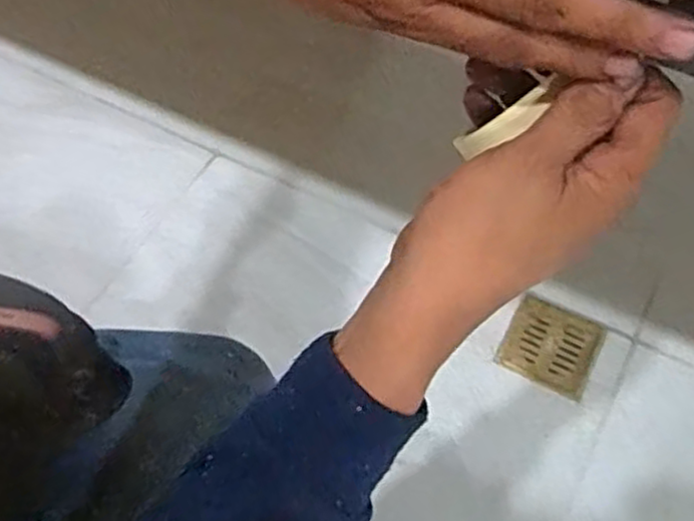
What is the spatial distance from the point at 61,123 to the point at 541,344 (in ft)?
2.398

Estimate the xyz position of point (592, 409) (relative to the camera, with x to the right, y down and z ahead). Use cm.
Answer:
(27.2, 16.5, 80.5)

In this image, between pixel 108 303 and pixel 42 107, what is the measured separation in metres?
0.362

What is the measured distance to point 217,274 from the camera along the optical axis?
0.909 meters

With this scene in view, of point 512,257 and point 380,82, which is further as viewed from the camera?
point 380,82

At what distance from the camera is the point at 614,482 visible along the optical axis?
76.0 centimetres

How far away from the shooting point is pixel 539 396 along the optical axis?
2.678 feet

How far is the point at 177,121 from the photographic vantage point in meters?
1.055

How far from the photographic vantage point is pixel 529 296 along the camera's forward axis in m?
0.887

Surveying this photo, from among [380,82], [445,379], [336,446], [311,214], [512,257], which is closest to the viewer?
[512,257]

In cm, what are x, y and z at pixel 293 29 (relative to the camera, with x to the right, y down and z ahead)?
(-8.4, -36.0, 113.2)

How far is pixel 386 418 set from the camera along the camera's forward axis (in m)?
0.325

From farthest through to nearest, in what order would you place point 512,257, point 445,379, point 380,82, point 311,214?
point 380,82 > point 311,214 > point 445,379 > point 512,257

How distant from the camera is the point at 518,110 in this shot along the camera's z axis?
30.6 centimetres

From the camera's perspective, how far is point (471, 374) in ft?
2.735

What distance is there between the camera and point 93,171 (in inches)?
39.35

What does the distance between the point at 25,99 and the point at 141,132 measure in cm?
19.6

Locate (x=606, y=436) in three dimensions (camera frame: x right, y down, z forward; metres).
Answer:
(0.281, 0.191, 0.787)

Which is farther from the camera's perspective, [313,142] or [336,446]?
[313,142]

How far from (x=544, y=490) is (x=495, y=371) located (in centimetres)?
14.0

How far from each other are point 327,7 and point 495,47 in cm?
6.4

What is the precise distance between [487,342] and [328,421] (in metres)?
0.549

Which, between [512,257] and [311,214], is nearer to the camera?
[512,257]
